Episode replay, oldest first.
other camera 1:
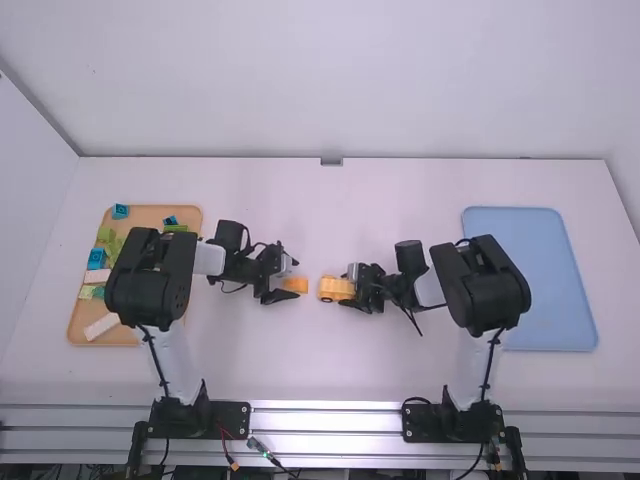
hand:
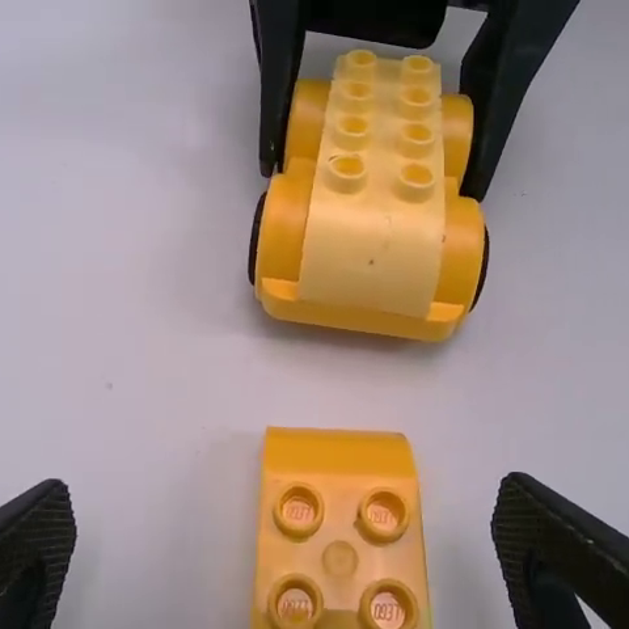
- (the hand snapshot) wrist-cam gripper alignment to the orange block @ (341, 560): Right: 1.0 centimetres and down: 0.7 centimetres.
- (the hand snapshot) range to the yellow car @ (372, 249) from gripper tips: 6.1 centimetres.
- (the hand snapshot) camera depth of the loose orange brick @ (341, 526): 9.6 centimetres.
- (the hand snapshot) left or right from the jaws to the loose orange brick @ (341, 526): Right.
